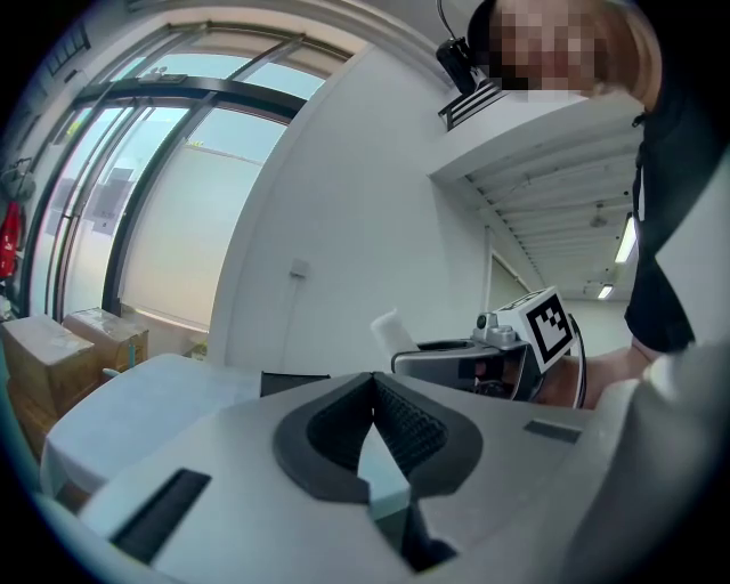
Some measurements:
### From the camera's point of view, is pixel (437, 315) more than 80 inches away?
No

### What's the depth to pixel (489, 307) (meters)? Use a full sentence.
The distance between the lens and pixel (489, 307) is 2.106 meters.

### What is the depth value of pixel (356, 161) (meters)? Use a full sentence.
Pixel (356, 161) is at a depth of 1.036 meters.

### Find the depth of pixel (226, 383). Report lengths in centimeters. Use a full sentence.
Looking through the camera, pixel (226, 383) is about 46.2 centimeters away.

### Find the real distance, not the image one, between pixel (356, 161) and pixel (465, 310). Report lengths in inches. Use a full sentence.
The actual distance between pixel (356, 161) and pixel (465, 310) is close to 64.2 inches.

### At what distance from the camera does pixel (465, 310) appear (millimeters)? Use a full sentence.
From the lens, pixel (465, 310) is about 1585 millimeters away.

